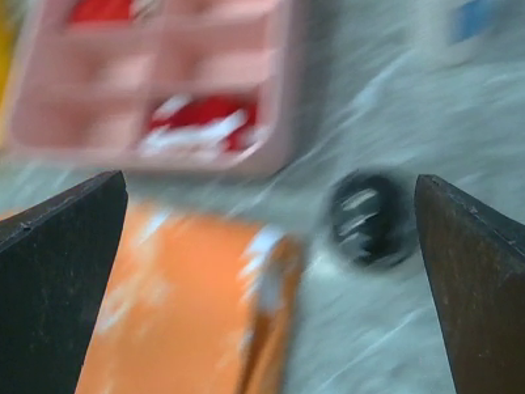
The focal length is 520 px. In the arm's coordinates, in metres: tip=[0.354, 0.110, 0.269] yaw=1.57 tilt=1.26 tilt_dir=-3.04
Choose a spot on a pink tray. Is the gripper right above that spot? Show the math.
Pink tray: pixel (186, 54)
Where the gripper would land: (362, 252)
Gap right in the image ≈ -0.163 m
Gap up in the image ≈ 0.190 m
Image right, in the arm's axes = (cos(yaw), sin(yaw)) = (cos(1.57), sin(1.57)) = (0.001, 1.000)
Image up, in the arm's axes = (-sin(yaw), cos(yaw)) = (-1.000, 0.001)
Move = gap right · image right + gap up · image up = -0.163 · (0.001, 1.000) + 0.190 · (-1.000, 0.001) = (-0.190, -0.163) m
New position = tip + move = (0.354, 0.110) + (-0.190, -0.163) = (0.164, -0.053) m
Distance to move = √((-0.190)² + (-0.163)²) = 0.250 m
Lined up (within 0.02 m)? 0.250 ≥ 0.02, so no
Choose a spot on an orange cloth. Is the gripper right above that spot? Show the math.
Orange cloth: pixel (186, 355)
Where the gripper would land: (362, 252)
Gap right in the image ≈ -0.140 m
Gap up in the image ≈ -0.059 m
Image right, in the arm's axes = (cos(yaw), sin(yaw)) = (cos(1.57), sin(1.57)) = (0.001, 1.000)
Image up, in the arm's axes = (-sin(yaw), cos(yaw)) = (-1.000, 0.001)
Move = gap right · image right + gap up · image up = -0.140 · (0.001, 1.000) + (-0.059) · (-1.000, 0.001) = (0.059, -0.140) m
New position = tip + move = (0.354, 0.110) + (0.059, -0.140) = (0.413, -0.030) m
Distance to move = √(0.059² + (-0.140)²) = 0.152 m
Lined up (within 0.02 m)? 0.152 ≥ 0.02, so no
